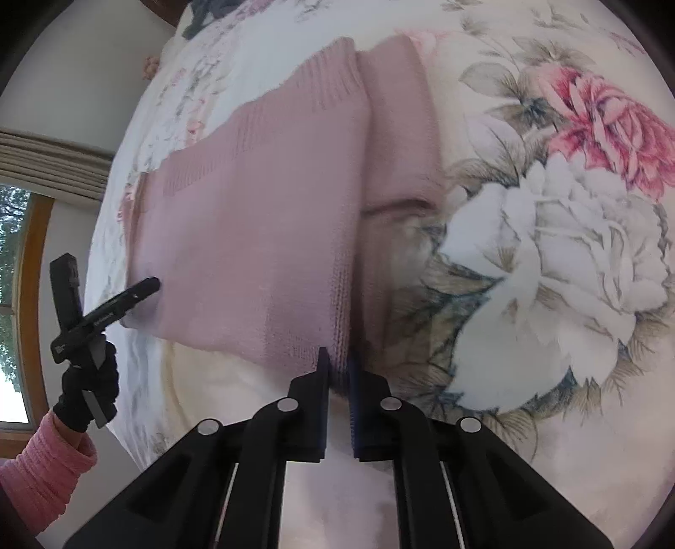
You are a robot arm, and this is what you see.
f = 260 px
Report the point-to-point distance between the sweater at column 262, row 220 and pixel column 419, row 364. 15.2cm
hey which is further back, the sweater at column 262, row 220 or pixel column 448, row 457 the sweater at column 262, row 220
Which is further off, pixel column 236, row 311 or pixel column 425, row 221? pixel column 236, row 311
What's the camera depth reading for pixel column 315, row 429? 7.2cm
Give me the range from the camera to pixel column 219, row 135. 25.0cm
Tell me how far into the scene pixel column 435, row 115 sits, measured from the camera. 13.1cm
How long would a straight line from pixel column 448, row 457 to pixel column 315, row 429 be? 4.3cm
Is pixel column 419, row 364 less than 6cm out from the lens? nope
